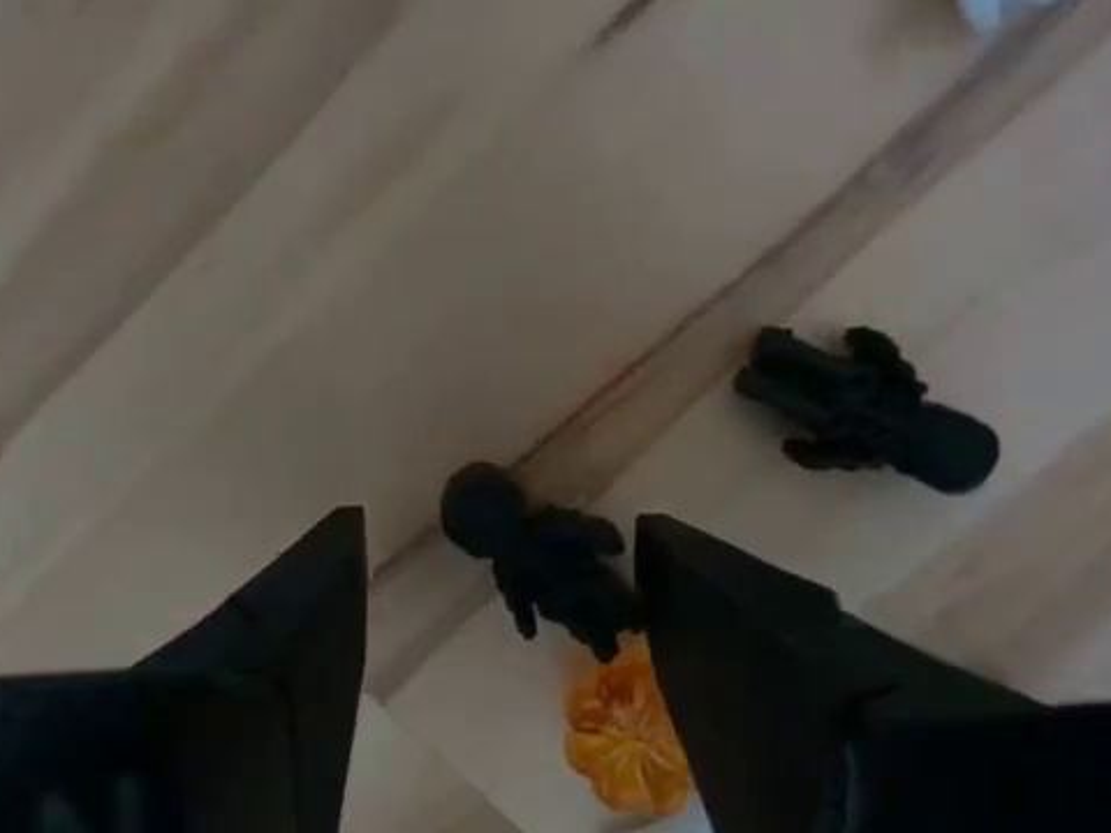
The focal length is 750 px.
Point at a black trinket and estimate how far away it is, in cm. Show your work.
Position in the image: (533, 556)
Endpoints: (511, 619), (566, 507)
Apparent span = sqrt((566 - 511)**2 + (619 - 507)**2) = 125 px
Physical span ~ 1.8 cm
Depth = focal length * physical span / apparent span = 750 * 1.8 / 125 = 10.8 cm
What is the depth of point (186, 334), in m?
0.109
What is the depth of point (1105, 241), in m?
0.104
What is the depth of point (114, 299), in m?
0.109
